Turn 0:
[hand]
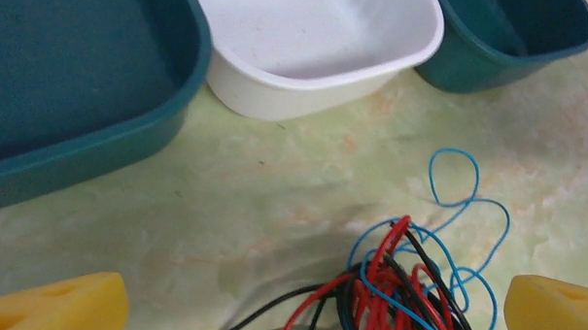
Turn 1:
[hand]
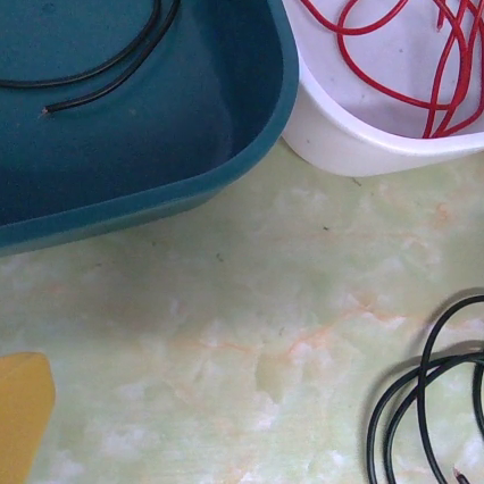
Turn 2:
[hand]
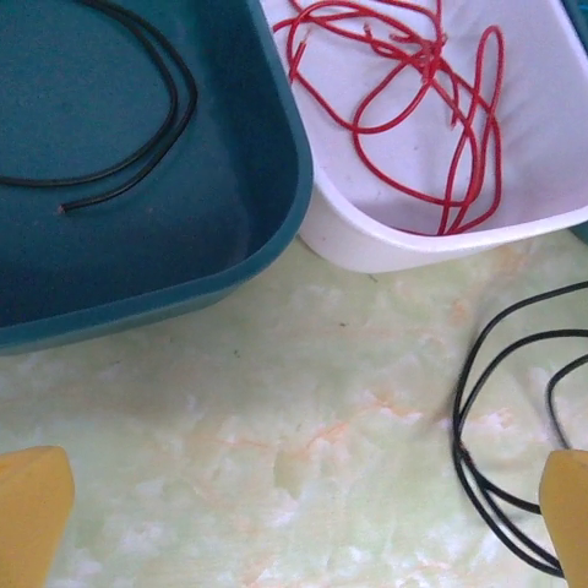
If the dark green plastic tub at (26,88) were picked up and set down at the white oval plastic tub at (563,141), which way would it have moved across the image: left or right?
right
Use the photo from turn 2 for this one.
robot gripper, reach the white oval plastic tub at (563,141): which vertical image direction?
up
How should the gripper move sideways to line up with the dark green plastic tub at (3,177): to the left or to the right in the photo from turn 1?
left
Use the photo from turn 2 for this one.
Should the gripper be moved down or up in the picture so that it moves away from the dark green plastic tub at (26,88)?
down
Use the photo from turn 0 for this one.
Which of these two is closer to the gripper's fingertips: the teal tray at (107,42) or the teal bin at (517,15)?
the teal tray
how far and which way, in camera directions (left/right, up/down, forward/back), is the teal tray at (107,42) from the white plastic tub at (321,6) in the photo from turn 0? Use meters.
left 0.133 m, down 0.050 m, back 0.075 m
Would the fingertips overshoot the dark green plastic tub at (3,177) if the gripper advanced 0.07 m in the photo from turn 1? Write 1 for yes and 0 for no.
0
